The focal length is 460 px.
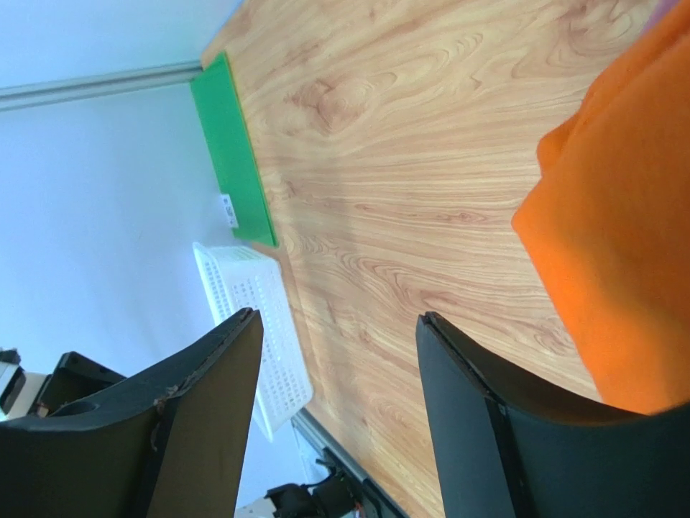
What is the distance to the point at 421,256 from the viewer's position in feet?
1.362

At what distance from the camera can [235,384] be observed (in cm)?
11.4

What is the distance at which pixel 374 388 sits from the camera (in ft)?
1.996

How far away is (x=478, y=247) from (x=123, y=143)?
75.8cm

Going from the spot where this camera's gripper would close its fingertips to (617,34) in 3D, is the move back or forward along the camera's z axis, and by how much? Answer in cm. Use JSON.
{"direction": "forward", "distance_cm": 6.5}

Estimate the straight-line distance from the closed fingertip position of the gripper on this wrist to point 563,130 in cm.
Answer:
17.8

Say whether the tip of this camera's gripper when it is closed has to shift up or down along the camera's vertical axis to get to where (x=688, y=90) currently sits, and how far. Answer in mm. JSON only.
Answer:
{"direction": "up", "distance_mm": 81}

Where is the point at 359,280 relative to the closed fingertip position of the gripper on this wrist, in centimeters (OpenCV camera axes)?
(2.0, 0.9, 39.3)

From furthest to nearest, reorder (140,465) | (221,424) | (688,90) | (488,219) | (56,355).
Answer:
(56,355) → (488,219) → (688,90) → (221,424) → (140,465)

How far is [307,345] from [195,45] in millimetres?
539

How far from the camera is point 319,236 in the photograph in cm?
60.7

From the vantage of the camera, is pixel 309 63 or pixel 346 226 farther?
pixel 346 226

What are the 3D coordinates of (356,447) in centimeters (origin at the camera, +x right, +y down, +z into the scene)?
(1.9, 30.5, 74.8)

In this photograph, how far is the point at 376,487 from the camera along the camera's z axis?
731 millimetres

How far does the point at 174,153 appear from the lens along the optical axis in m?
0.907

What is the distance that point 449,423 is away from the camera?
10.2cm

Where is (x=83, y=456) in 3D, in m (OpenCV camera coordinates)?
(-0.029, 0.022, 0.050)

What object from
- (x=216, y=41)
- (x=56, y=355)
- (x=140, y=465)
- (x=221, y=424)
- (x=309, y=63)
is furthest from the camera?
(x=56, y=355)

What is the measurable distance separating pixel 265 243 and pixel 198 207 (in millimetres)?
211

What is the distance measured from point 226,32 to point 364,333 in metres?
0.476

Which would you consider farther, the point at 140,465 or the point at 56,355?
the point at 56,355

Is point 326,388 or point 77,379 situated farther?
point 326,388

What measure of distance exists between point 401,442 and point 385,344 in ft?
0.479

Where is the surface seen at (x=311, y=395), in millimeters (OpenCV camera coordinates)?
(-62, 252, 856)

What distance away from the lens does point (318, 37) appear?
44.8cm

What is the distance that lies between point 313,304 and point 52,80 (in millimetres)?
580

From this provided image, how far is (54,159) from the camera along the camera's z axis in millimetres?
813
